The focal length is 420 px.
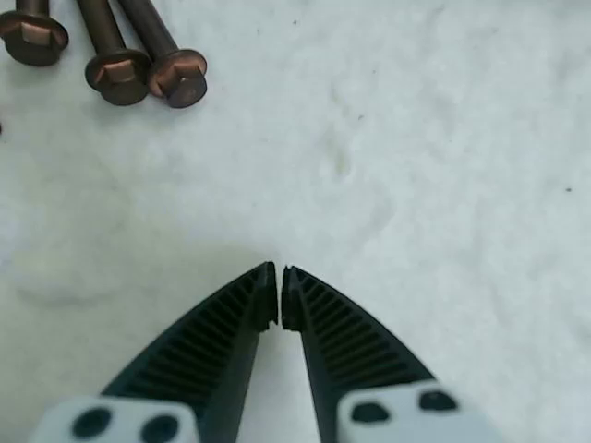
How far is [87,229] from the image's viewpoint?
0.460 feet

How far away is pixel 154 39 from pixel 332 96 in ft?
0.202

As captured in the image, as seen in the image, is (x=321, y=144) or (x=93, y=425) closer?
(x=93, y=425)

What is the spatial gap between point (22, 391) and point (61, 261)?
0.043 m

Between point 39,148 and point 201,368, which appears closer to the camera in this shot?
point 201,368

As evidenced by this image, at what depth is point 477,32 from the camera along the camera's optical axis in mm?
148

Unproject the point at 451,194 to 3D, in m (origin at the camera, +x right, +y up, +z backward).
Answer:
(0.050, 0.009, -0.141)

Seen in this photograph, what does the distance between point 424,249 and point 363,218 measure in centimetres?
2.3

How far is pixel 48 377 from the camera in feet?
0.440

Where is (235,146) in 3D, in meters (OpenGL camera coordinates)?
(-0.023, 0.026, -0.143)

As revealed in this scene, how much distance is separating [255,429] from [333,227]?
0.068 m

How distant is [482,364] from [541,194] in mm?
60

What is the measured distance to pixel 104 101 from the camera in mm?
146

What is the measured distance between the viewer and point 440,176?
0.142 metres

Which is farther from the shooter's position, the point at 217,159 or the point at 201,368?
the point at 217,159

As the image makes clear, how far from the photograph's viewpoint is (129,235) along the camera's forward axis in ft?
0.459

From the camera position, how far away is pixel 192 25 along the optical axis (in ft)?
0.486

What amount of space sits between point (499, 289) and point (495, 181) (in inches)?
1.42

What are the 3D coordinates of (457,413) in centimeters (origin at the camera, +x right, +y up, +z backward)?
(2.7, -3.4, -7.5)

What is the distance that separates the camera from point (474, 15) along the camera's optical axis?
15.0cm

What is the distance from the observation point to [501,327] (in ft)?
0.445
